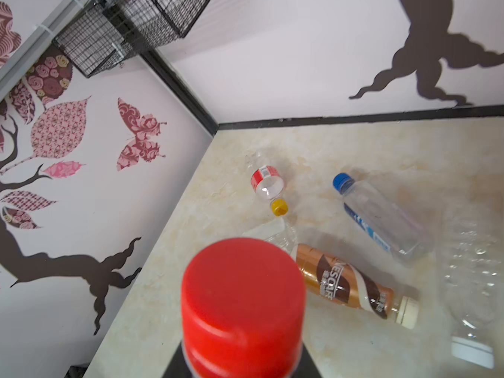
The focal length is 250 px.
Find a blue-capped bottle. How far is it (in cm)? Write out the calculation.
Pixel: (398, 234)
Endpoints: (366, 232), (392, 201)
Span in the image = sqrt((392 - 366)**2 + (232 - 201)**2) = 40 px
True span ~ 5.4 cm
Distance from the camera = focal length * true span / span in the image = 250 * 5.4 / 40 = 33.8 cm
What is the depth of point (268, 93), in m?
0.627
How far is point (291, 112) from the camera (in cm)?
64.4
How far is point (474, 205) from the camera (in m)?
0.336
